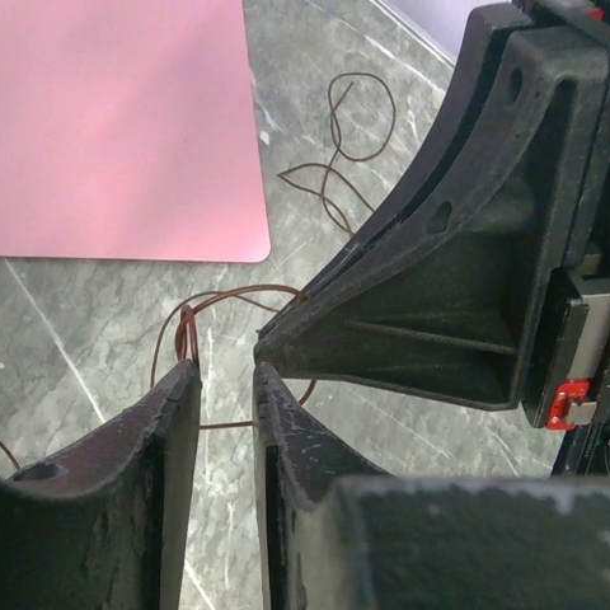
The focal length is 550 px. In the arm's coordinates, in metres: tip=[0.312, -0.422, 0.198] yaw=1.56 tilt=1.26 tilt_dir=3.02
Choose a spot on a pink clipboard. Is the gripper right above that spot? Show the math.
Pink clipboard: pixel (89, 158)
Spot straight below the gripper: (137, 445)
Error right in the picture ≈ -0.046 m
Error up in the picture ≈ 0.180 m
Picture right, in the arm's axes = (cos(yaw), sin(yaw)) = (cos(1.56), sin(1.56)) = (0.011, 1.000)
Picture up, in the arm's axes = (-sin(yaw), cos(yaw)) = (-1.000, 0.011)
Move = error right × picture right + error up × picture up = -0.046 × (0.011, 1.000) + 0.180 × (-1.000, 0.011) = (-0.181, -0.044) m
New position = tip + move = (0.312, -0.422) + (-0.181, -0.044) = (0.131, -0.466) m
Distance to move = √((-0.181)² + (-0.044)²) = 0.186 m
Lined up (within 0.02 m)? 0.186 ≥ 0.02, so no
